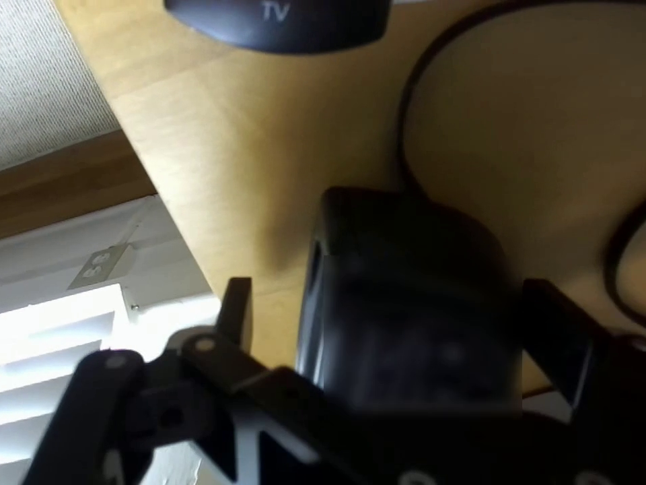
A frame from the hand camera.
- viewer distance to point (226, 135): 5.7 inches
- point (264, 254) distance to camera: 6.6 inches
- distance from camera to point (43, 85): 36.0 inches
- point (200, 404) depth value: 4.5 inches
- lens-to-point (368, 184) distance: 6.0 inches
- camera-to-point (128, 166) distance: 39.2 inches
